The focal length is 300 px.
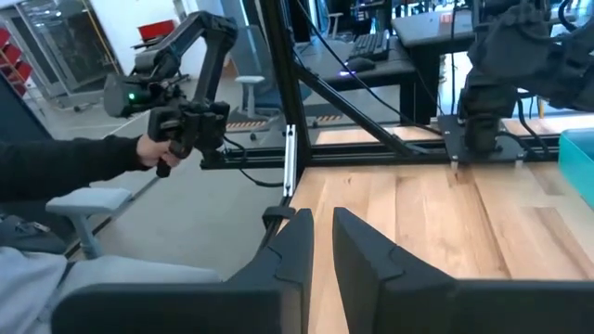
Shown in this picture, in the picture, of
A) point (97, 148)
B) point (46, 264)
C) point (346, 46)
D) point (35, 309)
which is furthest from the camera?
point (346, 46)

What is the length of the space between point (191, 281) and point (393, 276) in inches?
31.87

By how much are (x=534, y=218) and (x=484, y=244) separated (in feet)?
0.321

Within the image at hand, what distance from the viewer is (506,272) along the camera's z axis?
1.241 ft

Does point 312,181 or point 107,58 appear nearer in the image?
point 312,181

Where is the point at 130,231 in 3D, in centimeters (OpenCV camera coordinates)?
(-111.3, 42.5, 203.6)

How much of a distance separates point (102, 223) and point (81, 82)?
439.2cm

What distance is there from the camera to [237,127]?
3197 millimetres

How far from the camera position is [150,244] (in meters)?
1.878

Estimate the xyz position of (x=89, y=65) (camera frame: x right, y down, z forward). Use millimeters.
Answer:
(-3586, -1819, 5230)

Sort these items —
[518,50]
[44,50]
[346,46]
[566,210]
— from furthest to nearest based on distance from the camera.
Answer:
[44,50]
[346,46]
[566,210]
[518,50]

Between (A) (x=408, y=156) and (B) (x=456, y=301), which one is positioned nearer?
(B) (x=456, y=301)

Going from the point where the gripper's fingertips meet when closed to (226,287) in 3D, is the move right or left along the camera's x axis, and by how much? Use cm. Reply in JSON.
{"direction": "left", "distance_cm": 1.8}

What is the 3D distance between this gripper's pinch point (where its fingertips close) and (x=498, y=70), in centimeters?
41.5

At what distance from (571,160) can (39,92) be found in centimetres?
683.9

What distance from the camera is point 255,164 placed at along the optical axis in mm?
734

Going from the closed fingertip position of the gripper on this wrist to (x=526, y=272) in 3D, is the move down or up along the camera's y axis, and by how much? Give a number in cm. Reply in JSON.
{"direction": "down", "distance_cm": 11.1}

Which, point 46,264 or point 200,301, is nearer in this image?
point 200,301

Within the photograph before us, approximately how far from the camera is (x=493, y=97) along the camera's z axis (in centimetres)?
50.8

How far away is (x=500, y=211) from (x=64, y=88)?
259.70 inches

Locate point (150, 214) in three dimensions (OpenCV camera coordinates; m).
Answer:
(-1.035, 0.331, 2.167)

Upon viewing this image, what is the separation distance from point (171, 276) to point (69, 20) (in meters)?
5.963

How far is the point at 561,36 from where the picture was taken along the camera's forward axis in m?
0.377

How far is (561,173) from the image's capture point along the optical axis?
0.512 metres

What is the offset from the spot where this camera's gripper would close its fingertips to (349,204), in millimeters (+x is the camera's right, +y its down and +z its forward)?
(91, 47, 442)

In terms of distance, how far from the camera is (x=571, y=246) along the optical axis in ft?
1.288

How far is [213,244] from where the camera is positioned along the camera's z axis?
176.3 centimetres
